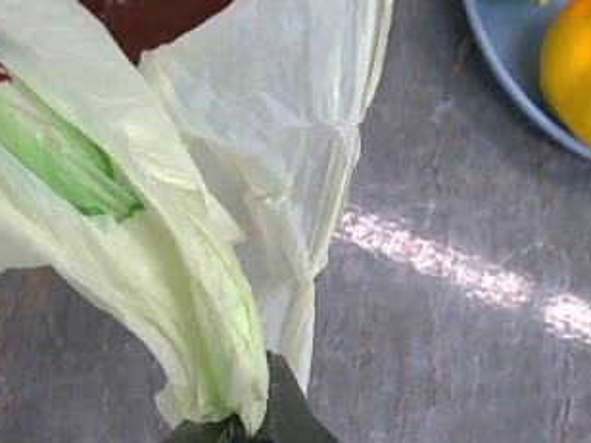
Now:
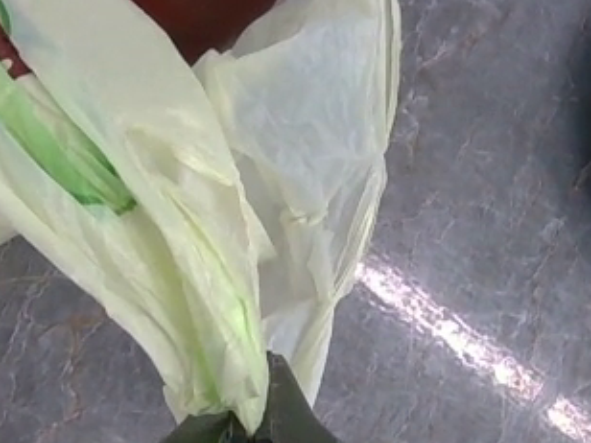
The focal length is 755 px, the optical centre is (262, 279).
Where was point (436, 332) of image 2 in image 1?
[348, 239]
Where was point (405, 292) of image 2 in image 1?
hidden
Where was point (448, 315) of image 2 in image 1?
[355, 220]
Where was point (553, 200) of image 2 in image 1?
[437, 83]
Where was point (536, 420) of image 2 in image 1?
[466, 303]
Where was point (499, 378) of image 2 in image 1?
[421, 270]
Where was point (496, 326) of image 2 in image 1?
[406, 220]
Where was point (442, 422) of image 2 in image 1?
[373, 325]
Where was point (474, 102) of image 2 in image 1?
hidden
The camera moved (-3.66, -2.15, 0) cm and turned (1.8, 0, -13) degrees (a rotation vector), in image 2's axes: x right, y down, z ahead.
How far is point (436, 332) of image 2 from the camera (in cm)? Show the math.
Match in image 1: (348, 239)
Lens distortion: small
Without the rotation = (348, 239) rotated by (-1.8, 0, 13) degrees = (352, 283)
Parallax in x = 352 - 436 = -84 px
Pixels from centre = 352 - 262 = 90 px
Depth = (focal length · move right - pixels from centre · move ahead) / parallax = (755 · (-3.66) - 90 · 0) / (-84) = (-2763.3 - 0) / (-84) = -2763.3 / (-84) = 32.9 cm
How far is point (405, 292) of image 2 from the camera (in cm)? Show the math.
Match in image 1: hidden, so can't triangulate
Depth ≈ 32.5 cm
